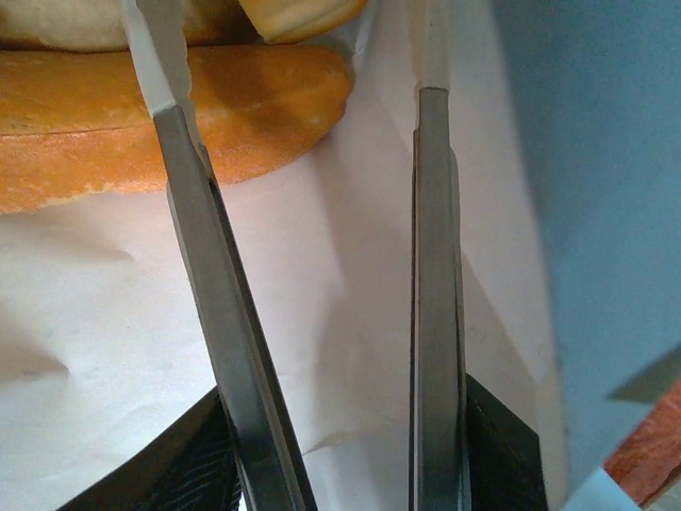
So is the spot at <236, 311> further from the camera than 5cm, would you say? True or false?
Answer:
True.
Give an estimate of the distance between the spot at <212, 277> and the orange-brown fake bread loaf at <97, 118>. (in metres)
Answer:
0.086m.
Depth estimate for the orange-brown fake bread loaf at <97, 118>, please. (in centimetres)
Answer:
13.3cm.
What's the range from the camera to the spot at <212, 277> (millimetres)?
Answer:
85mm.
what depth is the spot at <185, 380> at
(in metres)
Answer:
0.208m.
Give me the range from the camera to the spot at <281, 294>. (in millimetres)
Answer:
216mm.
